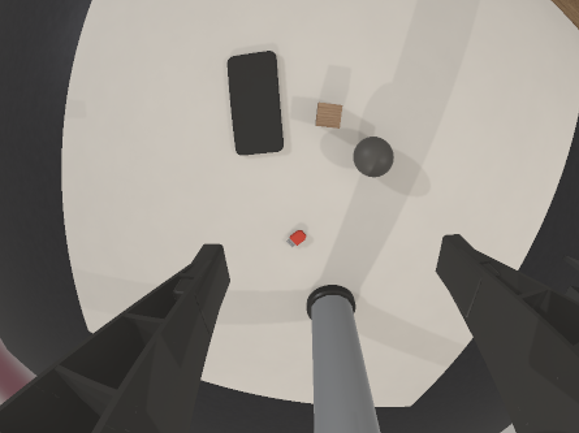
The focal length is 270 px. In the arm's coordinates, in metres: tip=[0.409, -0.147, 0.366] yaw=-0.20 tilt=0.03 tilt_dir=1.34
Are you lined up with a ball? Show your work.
Ball: at (374, 156)
Spot straight below the gripper: (315, 155)
Error right in the picture ≈ 0.073 m
Error up in the picture ≈ 0.006 m
Picture right, in the arm's axes = (cos(yaw), sin(yaw)) = (cos(-0.20), sin(-0.20)) = (0.980, -0.199)
Picture up, in the arm's axes = (-sin(yaw), cos(yaw)) = (0.199, 0.980)
Move = error right × picture right + error up × picture up = 0.073 × (0.980, -0.199) + 0.006 × (0.199, 0.980) = (0.073, -0.009) m
New position = tip + move = (0.409, -0.147) + (0.073, -0.009) = (0.482, -0.156) m
Distance to move = √(0.073² + (-0.009)²) = 0.074 m
Lined up (within 0.02 m)? 0.074 ≥ 0.02, so no
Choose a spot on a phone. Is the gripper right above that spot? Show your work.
Phone: at (255, 103)
Spot straight below the gripper: (315, 155)
Error right in the picture ≈ -0.083 m
Error up in the picture ≈ 0.080 m
Picture right, in the arm's axes = (cos(yaw), sin(yaw)) = (cos(-0.20), sin(-0.20)) = (0.980, -0.199)
Picture up, in the arm's axes = (-sin(yaw), cos(yaw)) = (0.199, 0.980)
Move = error right × picture right + error up × picture up = -0.083 × (0.980, -0.199) + 0.080 × (0.199, 0.980) = (-0.065, 0.095) m
New position = tip + move = (0.409, -0.147) + (-0.065, 0.095) = (0.344, -0.052) m
Distance to move = √((-0.065)² + 0.095²) = 0.115 m
Lined up (within 0.02 m)? 0.115 ≥ 0.02, so no
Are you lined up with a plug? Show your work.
Plug: at (297, 238)
Spot straight below the gripper: (315, 155)
Error right in the picture ≈ -0.032 m
Error up in the picture ≈ -0.128 m
Picture right, in the arm's axes = (cos(yaw), sin(yaw)) = (cos(-0.20), sin(-0.20)) = (0.980, -0.199)
Picture up, in the arm's axes = (-sin(yaw), cos(yaw)) = (0.199, 0.980)
Move = error right × picture right + error up × picture up = -0.032 × (0.980, -0.199) + (-0.128) × (0.199, 0.980) = (-0.057, -0.119) m
New position = tip + move = (0.409, -0.147) + (-0.057, -0.119) = (0.352, -0.266) m
Distance to move = √((-0.057)² + (-0.119)²) = 0.132 m
Lined up (within 0.02 m)? 0.132 ≥ 0.02, so no
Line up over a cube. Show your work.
Cube: at (328, 115)
Spot straight below the gripper: (315, 155)
Error right in the picture ≈ 0.018 m
Error up in the picture ≈ 0.059 m
Picture right, in the arm's axes = (cos(yaw), sin(yaw)) = (cos(-0.20), sin(-0.20)) = (0.980, -0.199)
Picture up, in the arm's axes = (-sin(yaw), cos(yaw)) = (0.199, 0.980)
Move = error right × picture right + error up × picture up = 0.018 × (0.980, -0.199) + 0.059 × (0.199, 0.980) = (0.029, 0.054) m
New position = tip + move = (0.409, -0.147) + (0.029, 0.054) = (0.438, -0.093) m
Distance to move = √(0.029² + 0.054²) = 0.061 m
Already lined up (within 0.02 m)? 0.061 ≥ 0.02, so no
